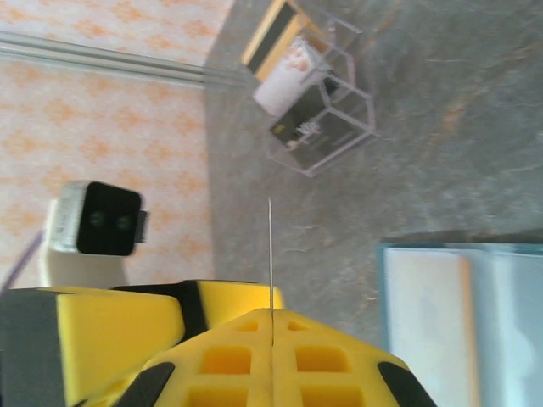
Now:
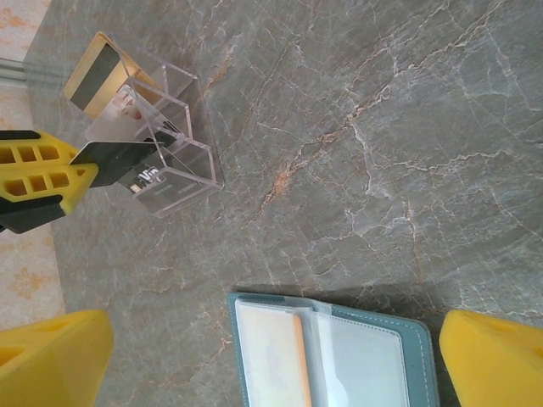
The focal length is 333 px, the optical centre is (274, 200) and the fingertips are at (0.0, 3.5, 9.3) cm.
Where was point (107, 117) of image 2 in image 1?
[277, 72]
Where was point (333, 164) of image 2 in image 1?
[524, 82]
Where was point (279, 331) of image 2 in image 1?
[439, 278]
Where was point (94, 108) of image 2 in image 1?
[266, 69]
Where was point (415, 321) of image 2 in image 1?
out of view
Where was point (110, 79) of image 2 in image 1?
[284, 37]
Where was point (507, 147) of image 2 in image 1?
out of view
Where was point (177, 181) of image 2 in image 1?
[334, 132]
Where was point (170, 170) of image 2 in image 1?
[333, 112]
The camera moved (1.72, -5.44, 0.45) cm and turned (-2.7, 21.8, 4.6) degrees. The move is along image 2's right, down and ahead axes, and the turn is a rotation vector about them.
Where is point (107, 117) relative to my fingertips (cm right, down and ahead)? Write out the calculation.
Same point in image 1: (277, 72)
Lens distortion: small
Corrected for the turn = (277, 72) rotated by (2.7, -21.8, -4.6) degrees = (130, 48)
Shift in y = 48 − 117 = -69 px
Pixels from centre = 48 − 200 = -152 px
Depth = (focal length × move down − pixels from centre × move ahead) / shift = (333 × (-5.44) − (-152) × 0.45) / (-69) = (-1811.52 − (-68.4)) / (-69) = -1743.12 / (-69) = 25.3 cm
Right of the camera ≈ -12.9 cm
Down from the camera ≈ -6.4 cm
Offset = (right, down, depth) − fingertips = (-12.9, -6.4, 25.3) − (0.0, 3.5, 9.3) = (-12.9, -9.9, 16.0) cm
Is that point where the fingertips would close? no
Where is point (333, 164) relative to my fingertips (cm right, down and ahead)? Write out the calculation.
Same point in image 1: (524, 82)
Lens distortion: small
Corrected for the turn = (524, 82) rotated by (2.7, -21.8, -4.6) degrees = (358, 74)
Shift in y = 74 − 164 = -90 px
Pixels from centre = 74 − 200 = -126 px
Depth = (focal length × move down − pixels from centre × move ahead) / shift = (333 × (-5.44) − (-126) × 0.45) / (-90) = (-1811.52 − (-56.7)) / (-90) = -1754.82 / (-90) = 19.5 cm
Right of the camera = (x − centre x) × depth / focal length = (333 − 274) × 19.5 / 333 = 3.5 cm
Down from the camera = (y − centre y) × depth / focal length = (164 − 200) × 19.5 / 333 = -2.1 cm
Offset = (right, down, depth) − fingertips = (3.5, -2.1, 19.5) − (0.0, 3.5, 9.3) = (3.5, -5.6, 10.2) cm
Is that point where the fingertips would close? no
